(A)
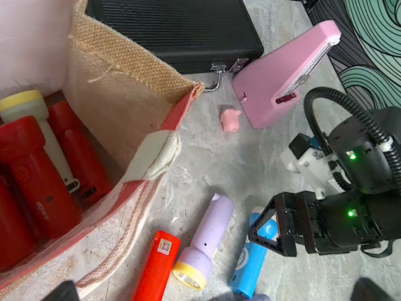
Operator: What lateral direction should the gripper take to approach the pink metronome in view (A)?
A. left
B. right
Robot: B.
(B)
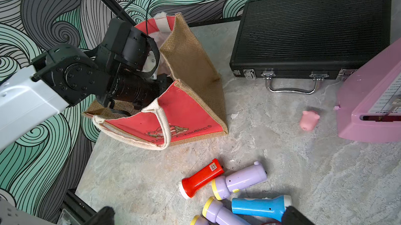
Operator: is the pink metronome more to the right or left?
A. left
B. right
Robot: B.
